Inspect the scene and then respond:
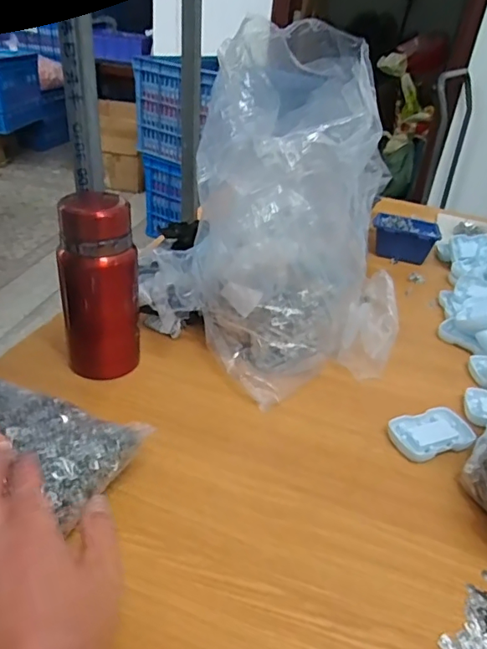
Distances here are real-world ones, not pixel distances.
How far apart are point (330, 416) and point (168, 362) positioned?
0.209 m

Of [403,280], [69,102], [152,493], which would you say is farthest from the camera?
[403,280]

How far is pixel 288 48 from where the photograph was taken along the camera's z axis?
1.940 feet

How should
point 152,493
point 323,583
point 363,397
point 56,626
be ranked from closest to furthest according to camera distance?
1. point 56,626
2. point 323,583
3. point 152,493
4. point 363,397

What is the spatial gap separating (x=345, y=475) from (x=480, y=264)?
0.521 metres

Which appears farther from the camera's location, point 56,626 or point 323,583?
point 323,583

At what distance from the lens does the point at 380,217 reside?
1.031 metres

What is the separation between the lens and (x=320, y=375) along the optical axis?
634 millimetres

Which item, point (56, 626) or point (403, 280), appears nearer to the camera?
point (56, 626)

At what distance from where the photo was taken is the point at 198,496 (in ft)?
1.539

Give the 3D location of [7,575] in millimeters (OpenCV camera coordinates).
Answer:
(-126, 134, 270)

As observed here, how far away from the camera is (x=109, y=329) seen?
1.899 feet

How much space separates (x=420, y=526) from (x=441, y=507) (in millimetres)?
37

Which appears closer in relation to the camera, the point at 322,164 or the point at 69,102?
the point at 322,164

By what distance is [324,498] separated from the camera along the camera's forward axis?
0.477 m

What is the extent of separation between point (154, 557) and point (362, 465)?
228 millimetres

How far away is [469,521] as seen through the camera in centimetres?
47.5

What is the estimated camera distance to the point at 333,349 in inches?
25.27

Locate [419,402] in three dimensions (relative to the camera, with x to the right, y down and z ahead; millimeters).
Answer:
(214, 95, 616)

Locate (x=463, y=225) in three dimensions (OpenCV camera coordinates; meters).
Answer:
(0.473, -0.213, 1.086)

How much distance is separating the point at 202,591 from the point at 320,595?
0.093 meters

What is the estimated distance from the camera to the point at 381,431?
0.565m

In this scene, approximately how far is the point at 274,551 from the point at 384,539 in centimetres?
10.2
